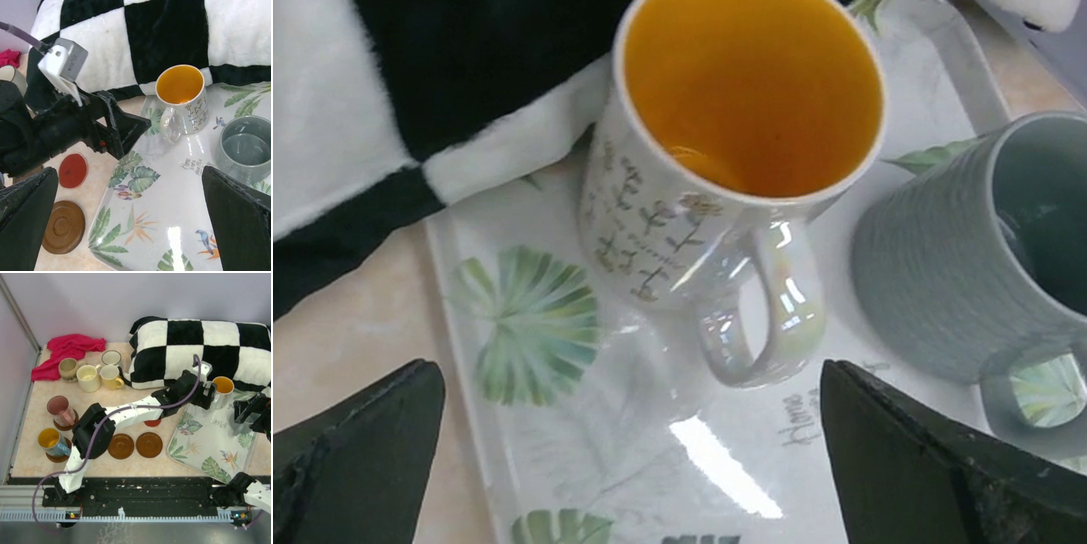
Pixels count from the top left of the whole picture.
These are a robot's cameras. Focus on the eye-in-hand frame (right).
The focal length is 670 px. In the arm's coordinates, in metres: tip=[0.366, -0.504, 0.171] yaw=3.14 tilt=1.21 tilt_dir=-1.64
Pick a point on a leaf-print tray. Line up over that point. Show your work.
Leaf-print tray: pixel (688, 493)
Going straight down, the gripper lands at: (567, 446)
Gap right in the picture ≈ 0.052 m
Gap up in the picture ≈ -0.018 m
Picture right, in the arm's axes = (cos(yaw), sin(yaw)) = (cos(3.14), sin(3.14)) = (-1.000, 0.002)
Picture up, in the arm's axes = (-sin(yaw), cos(yaw)) = (-0.002, -1.000)
Move = gap right * picture right + gap up * picture up = 0.052 * (-1.000, 0.002) + (-0.018) * (-0.002, -1.000) = (-0.052, 0.018) m
Target = tip + move = (0.366, -0.504) + (-0.052, 0.018) = (0.314, -0.486) m
Distance to move = sqrt((-0.052)^2 + 0.018^2) = 0.055 m
Lined up already (within 0.02 m)? 0.055 >= 0.02, so no
